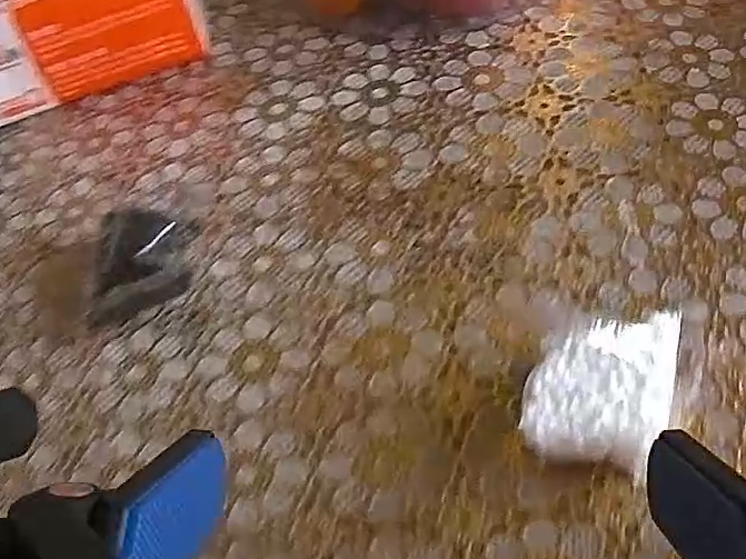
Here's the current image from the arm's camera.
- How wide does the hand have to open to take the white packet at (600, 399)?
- Around 0.048 m.
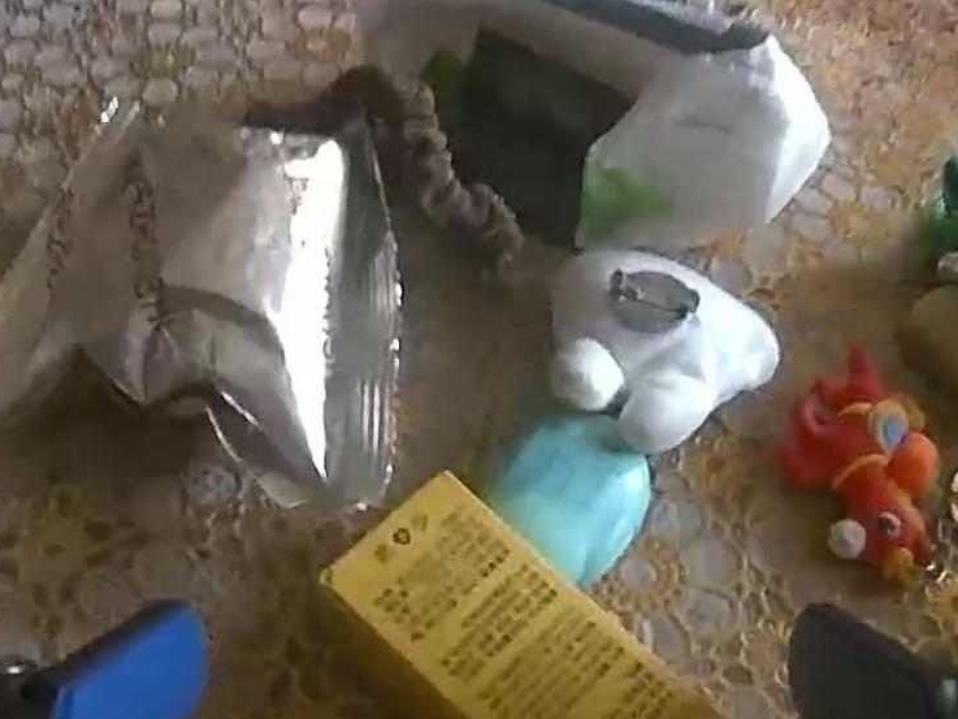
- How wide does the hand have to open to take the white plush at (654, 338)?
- Around 0.047 m.
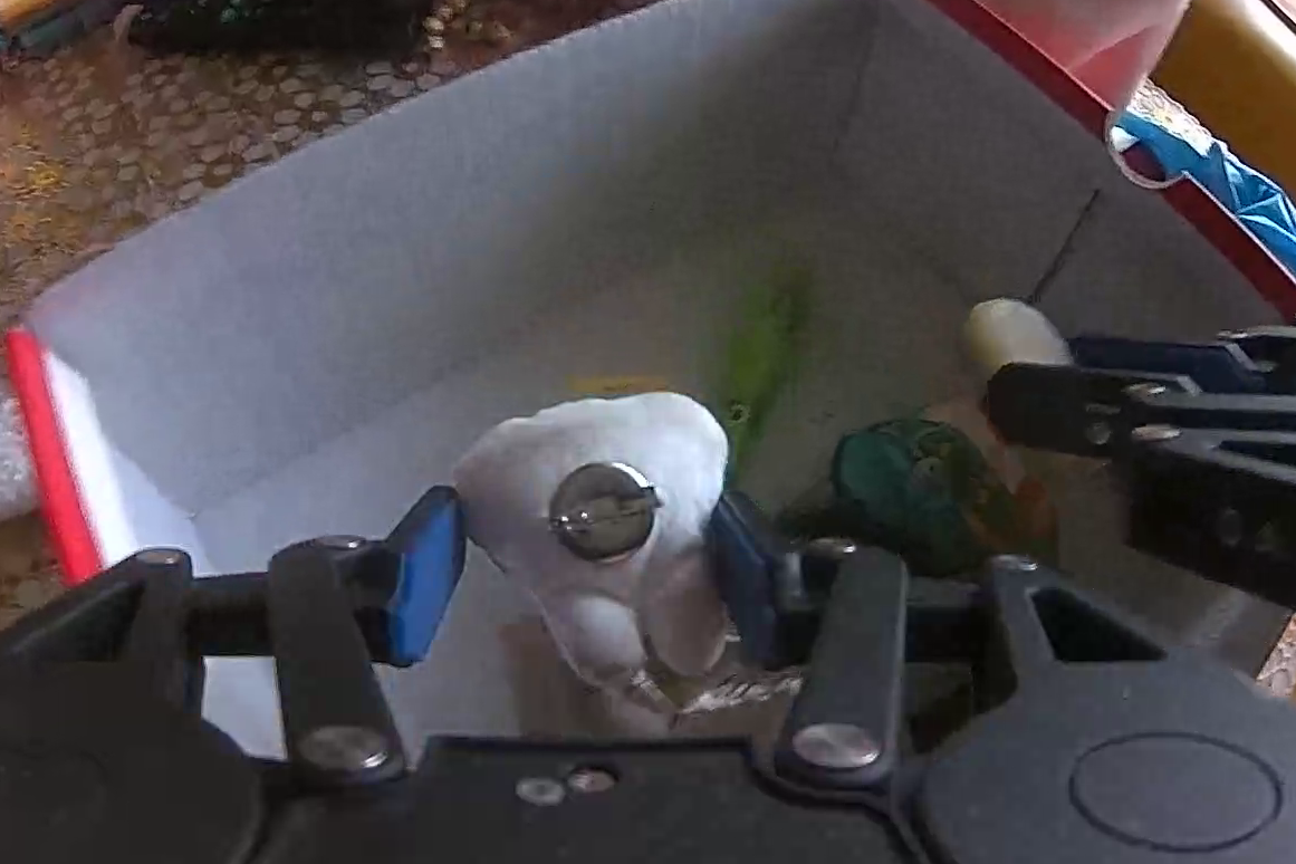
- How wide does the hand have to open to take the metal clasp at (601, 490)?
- Around 0.018 m.
